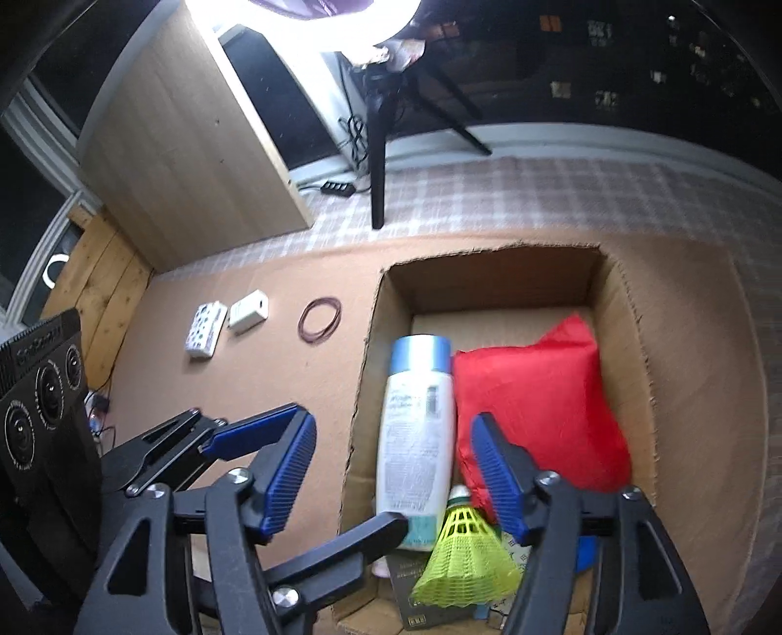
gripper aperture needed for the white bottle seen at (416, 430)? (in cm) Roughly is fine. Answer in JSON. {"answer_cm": 5}
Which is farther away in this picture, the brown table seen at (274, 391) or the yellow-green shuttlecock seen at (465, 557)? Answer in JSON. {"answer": "brown table"}
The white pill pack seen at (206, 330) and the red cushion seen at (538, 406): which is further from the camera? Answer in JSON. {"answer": "white pill pack"}
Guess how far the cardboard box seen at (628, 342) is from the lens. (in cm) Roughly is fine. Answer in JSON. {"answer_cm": 14}
